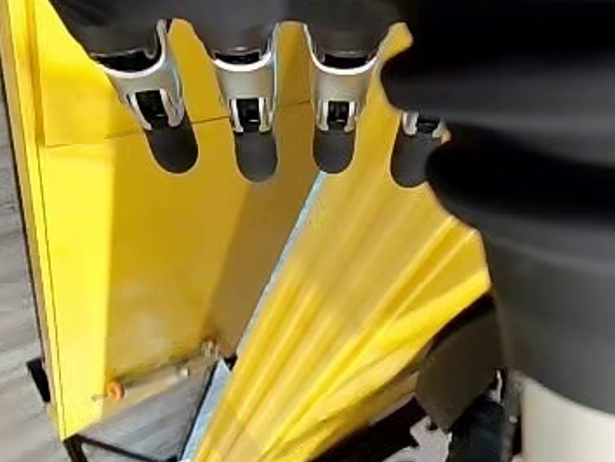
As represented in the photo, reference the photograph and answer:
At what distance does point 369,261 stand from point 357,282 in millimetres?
12

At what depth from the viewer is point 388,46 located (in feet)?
0.917

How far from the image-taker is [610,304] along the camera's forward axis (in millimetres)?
70

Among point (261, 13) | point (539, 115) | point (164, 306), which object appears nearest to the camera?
point (539, 115)

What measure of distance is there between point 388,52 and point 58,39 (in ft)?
1.201

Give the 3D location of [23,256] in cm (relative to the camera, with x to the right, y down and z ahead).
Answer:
(-55.8, 5.0, 104.8)

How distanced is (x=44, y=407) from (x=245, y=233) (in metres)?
1.013

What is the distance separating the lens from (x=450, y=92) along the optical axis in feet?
0.215

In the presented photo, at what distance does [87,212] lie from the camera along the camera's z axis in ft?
2.251

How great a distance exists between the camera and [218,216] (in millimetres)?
883

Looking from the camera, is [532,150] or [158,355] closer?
[532,150]

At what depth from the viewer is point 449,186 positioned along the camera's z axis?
0.256 feet

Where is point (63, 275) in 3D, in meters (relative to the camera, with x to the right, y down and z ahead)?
(-0.345, 0.063, 0.752)

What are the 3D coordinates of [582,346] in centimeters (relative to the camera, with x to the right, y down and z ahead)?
(3.9, 1.6, 7.7)

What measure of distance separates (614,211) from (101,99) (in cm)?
59.5

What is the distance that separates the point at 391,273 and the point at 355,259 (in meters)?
0.019

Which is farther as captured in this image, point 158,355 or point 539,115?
point 158,355

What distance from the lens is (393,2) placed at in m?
0.068

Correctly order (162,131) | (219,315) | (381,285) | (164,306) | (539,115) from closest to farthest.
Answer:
(539,115), (162,131), (381,285), (164,306), (219,315)

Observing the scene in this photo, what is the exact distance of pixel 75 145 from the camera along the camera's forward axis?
602 mm

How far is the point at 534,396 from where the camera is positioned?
96 millimetres

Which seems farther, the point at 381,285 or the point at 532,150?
the point at 381,285
